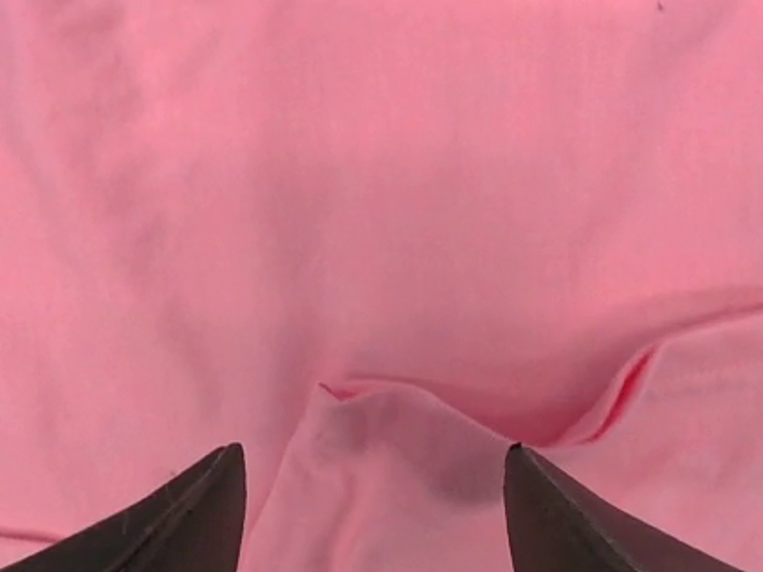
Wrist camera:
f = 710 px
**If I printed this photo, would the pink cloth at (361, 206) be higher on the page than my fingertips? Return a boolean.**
true

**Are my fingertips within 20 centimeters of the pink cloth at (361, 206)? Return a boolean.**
true

